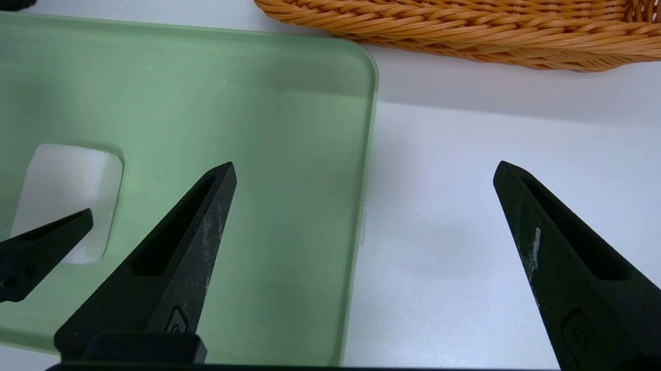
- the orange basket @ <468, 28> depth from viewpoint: 0.179 m
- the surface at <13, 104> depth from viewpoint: 0.298 m
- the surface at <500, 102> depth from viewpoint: 0.261 m
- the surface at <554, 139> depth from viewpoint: 0.253 m
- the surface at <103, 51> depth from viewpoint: 0.298 m
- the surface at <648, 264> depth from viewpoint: 0.234 m
